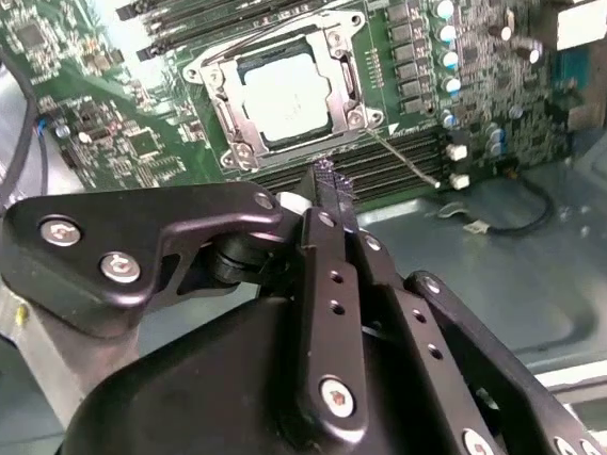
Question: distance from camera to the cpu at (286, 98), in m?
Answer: 0.235m

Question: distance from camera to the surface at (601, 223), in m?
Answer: 0.209m

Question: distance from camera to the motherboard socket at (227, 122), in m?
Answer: 0.243m

